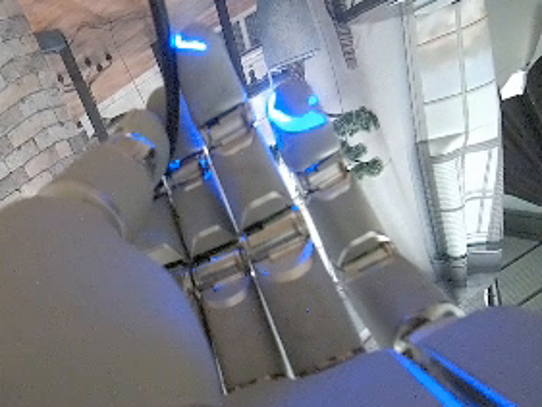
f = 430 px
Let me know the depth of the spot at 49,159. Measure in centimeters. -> Around 49.9 centimeters.
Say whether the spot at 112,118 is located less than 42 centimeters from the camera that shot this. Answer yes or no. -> No.
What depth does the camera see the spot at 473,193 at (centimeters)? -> Roughly 80.2 centimeters.
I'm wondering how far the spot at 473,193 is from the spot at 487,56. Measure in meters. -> Straight line: 0.185 meters.
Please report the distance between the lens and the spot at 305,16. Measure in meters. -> That's 0.654 meters.
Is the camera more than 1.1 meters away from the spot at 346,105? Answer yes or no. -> No.
